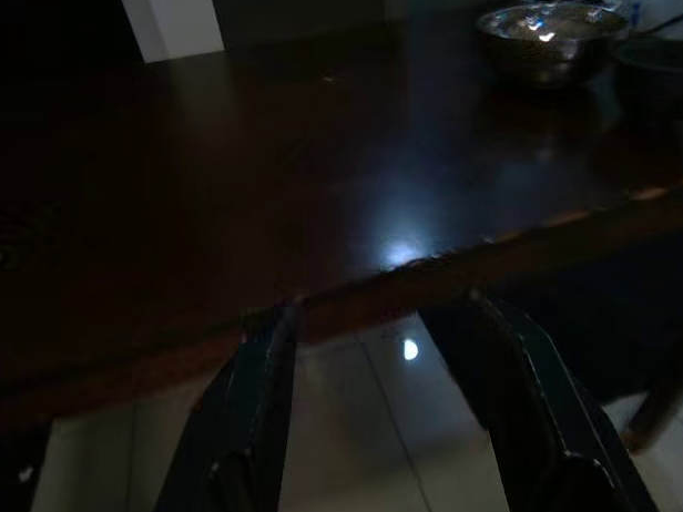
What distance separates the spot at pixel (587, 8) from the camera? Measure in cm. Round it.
49 centimeters

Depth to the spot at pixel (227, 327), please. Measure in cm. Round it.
26 centimeters

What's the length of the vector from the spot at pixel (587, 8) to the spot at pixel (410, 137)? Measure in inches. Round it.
11 inches

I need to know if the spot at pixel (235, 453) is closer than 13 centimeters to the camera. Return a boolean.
true

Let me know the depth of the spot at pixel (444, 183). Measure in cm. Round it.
35 centimeters

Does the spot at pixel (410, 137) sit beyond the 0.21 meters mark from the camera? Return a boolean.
true

